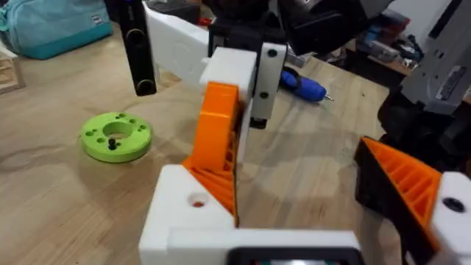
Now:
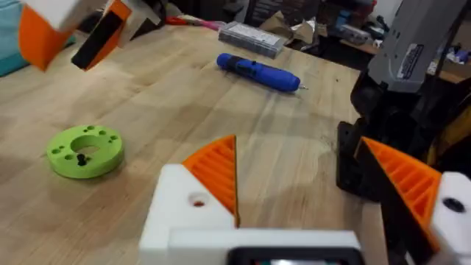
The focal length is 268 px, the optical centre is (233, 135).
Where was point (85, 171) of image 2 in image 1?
[114, 155]
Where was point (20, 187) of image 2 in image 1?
[54, 163]
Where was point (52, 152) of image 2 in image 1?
[86, 134]
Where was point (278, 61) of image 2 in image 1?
[305, 70]
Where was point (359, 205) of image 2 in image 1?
[377, 220]
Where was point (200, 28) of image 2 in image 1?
hidden
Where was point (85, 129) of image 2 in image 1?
[116, 116]
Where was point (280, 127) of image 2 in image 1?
[303, 135]
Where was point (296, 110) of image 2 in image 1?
[319, 119]
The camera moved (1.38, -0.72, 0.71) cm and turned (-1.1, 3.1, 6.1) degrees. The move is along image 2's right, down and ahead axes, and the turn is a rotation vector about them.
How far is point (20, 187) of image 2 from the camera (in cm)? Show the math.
In image 1: (54, 163)
Lens distortion: small
With the camera's turn undone = (54, 163) rotated by (1.1, -3.1, -6.1) degrees = (37, 179)
Parallax in x = 37 − 20 = 17 px
Pixels from centre = 37 − 233 = -196 px
Depth = (focal length × move right − pixels from centre × move ahead) ÷ parallax = (268 × 1.38 − (-196) × 0.71) ÷ 17 = (369.84 − (-139.16)) ÷ 17 = 509 ÷ 17 = 29.9 cm
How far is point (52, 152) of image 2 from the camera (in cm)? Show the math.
In image 1: (86, 134)
Lens distortion: small
With the camera's turn undone = (86, 134) rotated by (1.1, -3.1, -6.1) degrees = (67, 146)
Parallax in x = 67 − 52 = 15 px
Pixels from centre = 67 − 233 = -166 px
Depth = (focal length × move right − pixels from centre × move ahead) ÷ parallax = (268 × 1.38 − (-166) × 0.71) ÷ 15 = (369.84 − (-117.86)) ÷ 15 = 487.7 ÷ 15 = 32.5 cm
